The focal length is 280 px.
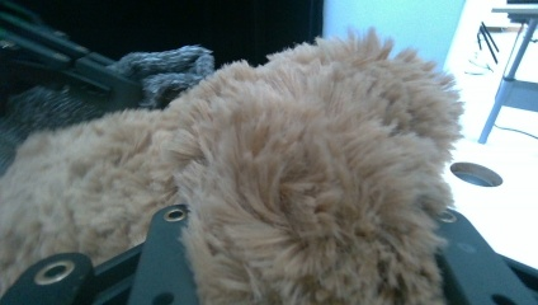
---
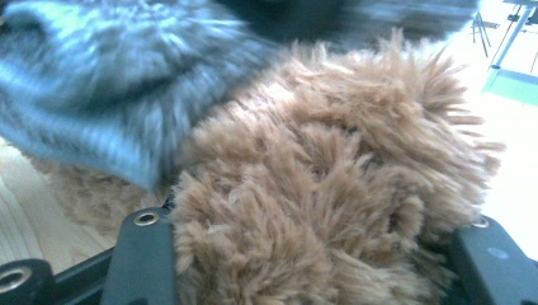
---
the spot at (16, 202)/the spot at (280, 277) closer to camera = the spot at (280, 277)
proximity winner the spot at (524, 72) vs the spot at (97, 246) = the spot at (97, 246)
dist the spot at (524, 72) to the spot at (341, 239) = 192 centimetres
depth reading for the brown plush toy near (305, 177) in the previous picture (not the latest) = 7 centimetres
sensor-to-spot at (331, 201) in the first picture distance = 6 centimetres
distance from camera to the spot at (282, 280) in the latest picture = 6 centimetres
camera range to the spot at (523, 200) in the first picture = 27 centimetres
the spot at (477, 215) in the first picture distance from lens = 26 centimetres
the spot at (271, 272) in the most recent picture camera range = 6 centimetres
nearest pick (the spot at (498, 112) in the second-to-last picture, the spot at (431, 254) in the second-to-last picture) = the spot at (431, 254) in the second-to-last picture
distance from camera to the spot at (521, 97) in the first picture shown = 138 centimetres
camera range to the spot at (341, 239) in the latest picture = 6 centimetres
